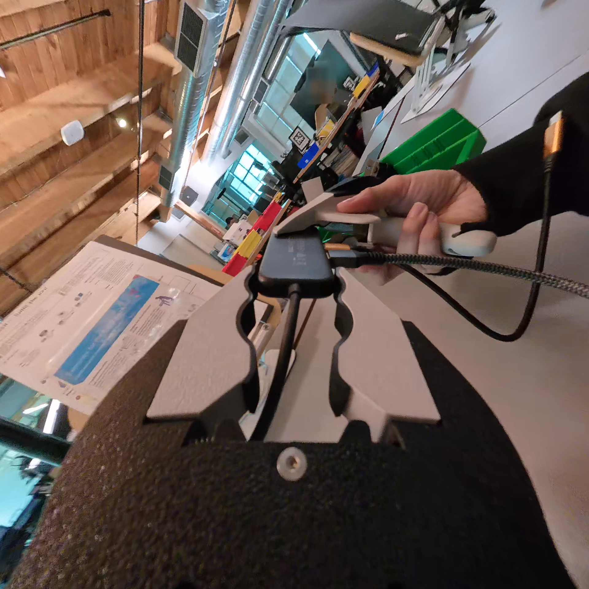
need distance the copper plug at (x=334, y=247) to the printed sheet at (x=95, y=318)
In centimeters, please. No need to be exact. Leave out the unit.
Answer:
47
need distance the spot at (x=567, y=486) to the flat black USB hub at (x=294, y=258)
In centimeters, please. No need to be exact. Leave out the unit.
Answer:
22
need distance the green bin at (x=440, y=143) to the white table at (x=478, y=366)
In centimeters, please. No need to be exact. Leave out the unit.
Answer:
38
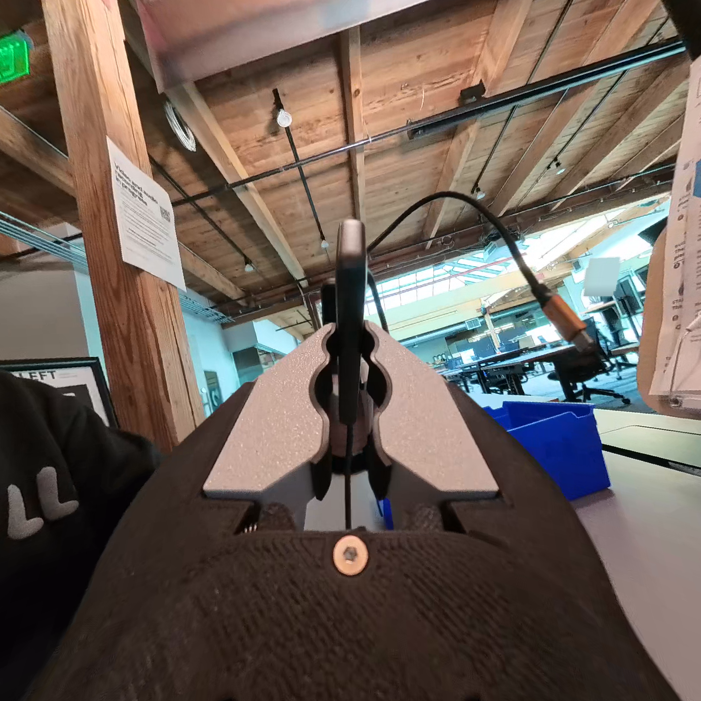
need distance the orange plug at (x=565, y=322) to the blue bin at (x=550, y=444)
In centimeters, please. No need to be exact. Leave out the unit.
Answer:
23
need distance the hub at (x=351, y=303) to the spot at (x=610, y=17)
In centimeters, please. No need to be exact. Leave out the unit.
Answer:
449
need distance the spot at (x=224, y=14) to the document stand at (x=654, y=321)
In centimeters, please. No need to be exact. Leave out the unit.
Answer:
190
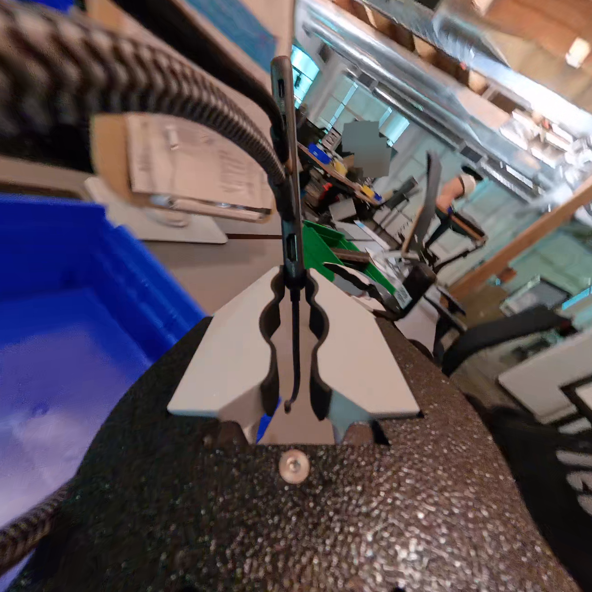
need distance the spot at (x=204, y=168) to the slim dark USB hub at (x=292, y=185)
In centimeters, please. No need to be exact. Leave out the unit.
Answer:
33
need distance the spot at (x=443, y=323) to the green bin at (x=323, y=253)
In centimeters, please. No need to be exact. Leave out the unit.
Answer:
90
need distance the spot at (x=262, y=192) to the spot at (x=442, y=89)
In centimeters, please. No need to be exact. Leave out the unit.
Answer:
616
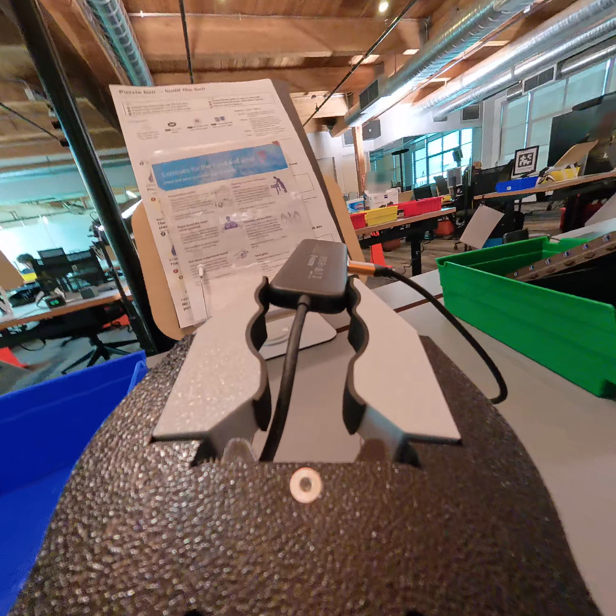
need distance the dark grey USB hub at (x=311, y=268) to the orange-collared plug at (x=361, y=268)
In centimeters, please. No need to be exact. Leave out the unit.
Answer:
4
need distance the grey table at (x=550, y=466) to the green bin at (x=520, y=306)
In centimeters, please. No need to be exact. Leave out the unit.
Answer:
18
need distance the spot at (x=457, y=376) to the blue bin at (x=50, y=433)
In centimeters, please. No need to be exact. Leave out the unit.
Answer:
43
